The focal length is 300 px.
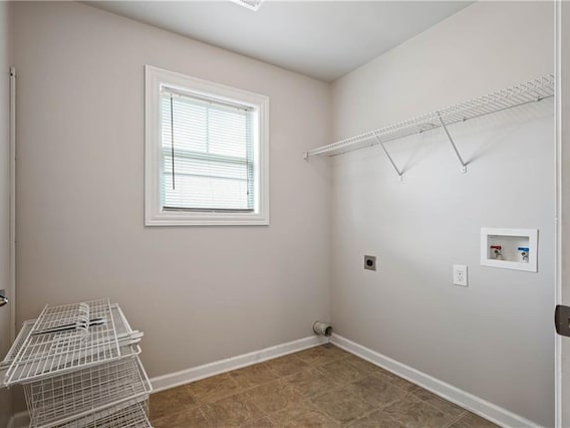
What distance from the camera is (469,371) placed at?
6.29 feet

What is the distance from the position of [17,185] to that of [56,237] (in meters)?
0.35

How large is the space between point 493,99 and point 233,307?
7.18ft

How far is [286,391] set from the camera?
6.70ft

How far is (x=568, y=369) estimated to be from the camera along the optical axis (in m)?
0.66

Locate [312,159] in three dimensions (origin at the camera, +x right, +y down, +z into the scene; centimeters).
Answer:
(25, -51, 284)

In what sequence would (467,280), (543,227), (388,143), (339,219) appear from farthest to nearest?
(339,219) > (388,143) > (467,280) > (543,227)

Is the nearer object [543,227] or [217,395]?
[543,227]

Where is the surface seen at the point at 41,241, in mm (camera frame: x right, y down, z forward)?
(-1406, 159, 1672)

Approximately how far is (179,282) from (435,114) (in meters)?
2.01

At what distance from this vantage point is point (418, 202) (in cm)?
221

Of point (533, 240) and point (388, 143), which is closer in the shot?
point (533, 240)

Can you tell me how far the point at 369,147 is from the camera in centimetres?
256

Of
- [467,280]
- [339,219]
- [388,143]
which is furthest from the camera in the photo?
[339,219]

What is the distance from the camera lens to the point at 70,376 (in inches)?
52.9

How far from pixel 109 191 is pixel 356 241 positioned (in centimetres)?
196

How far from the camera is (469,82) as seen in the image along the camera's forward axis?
76.5 inches

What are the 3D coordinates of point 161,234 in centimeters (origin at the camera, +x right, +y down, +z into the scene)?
(-87, 14, 206)

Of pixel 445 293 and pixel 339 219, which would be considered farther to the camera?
pixel 339 219

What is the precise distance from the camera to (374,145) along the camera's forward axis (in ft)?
8.25

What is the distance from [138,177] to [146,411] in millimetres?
1362

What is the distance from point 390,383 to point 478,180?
1.49 meters

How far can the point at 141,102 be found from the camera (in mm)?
2008
